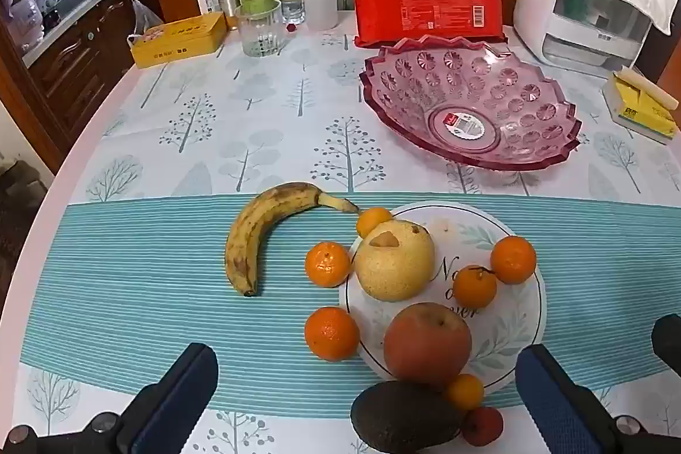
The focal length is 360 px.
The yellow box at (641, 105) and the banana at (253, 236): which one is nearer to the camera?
The banana

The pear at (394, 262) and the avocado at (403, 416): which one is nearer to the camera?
The avocado

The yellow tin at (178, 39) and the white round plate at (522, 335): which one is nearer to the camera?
The white round plate

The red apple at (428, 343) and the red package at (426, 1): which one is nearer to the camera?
The red apple

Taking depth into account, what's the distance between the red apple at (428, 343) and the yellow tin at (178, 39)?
0.664 m

